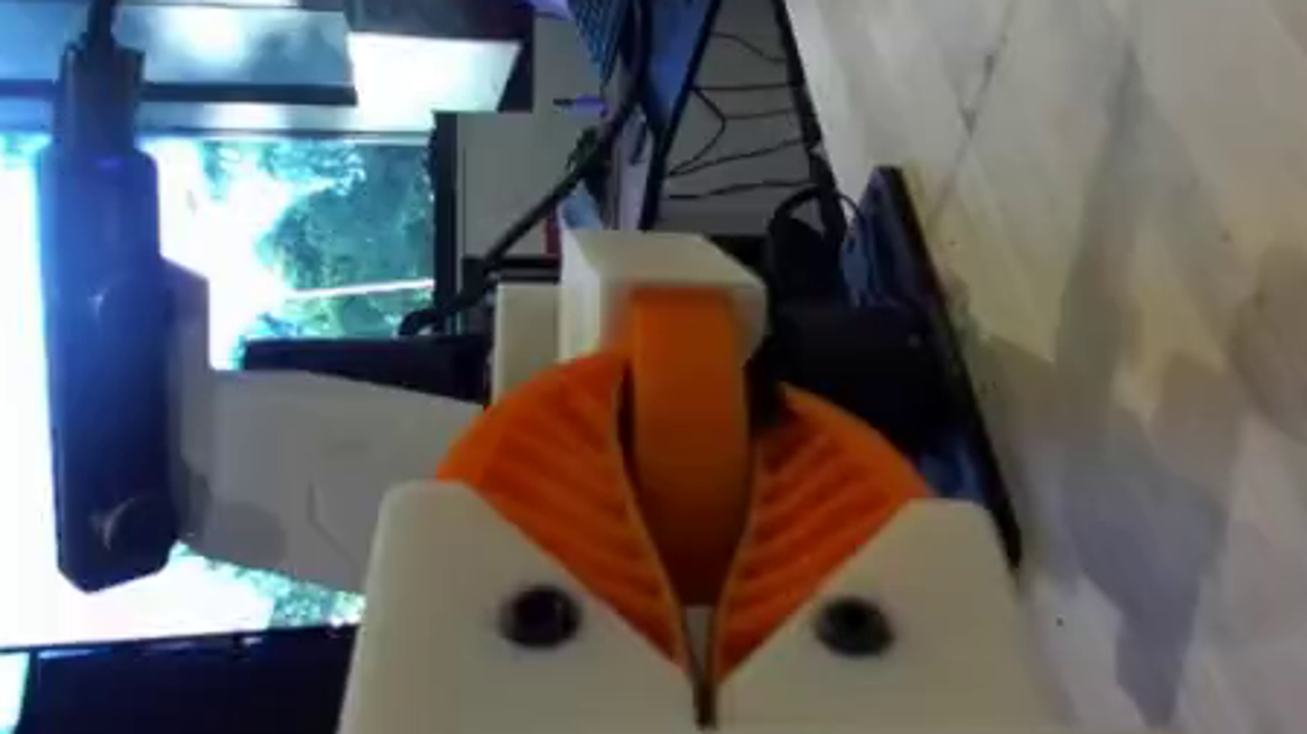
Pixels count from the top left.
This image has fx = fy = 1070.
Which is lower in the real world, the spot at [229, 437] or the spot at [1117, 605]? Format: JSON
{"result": "spot at [1117, 605]"}
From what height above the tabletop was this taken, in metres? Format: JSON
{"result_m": 0.195}
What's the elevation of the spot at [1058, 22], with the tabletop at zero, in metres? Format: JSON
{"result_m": 0.000}
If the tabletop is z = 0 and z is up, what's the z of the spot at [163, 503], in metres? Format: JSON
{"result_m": 0.283}
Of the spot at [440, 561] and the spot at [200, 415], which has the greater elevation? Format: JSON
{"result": "spot at [200, 415]"}
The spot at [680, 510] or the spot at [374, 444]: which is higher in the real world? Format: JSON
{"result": "spot at [374, 444]"}
